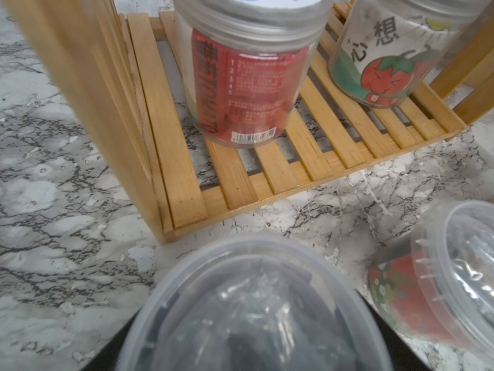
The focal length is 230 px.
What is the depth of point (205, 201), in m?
0.15
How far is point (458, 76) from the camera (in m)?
0.22
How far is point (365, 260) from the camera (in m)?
0.17
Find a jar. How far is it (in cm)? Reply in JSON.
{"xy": [252, 3], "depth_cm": 9.8}
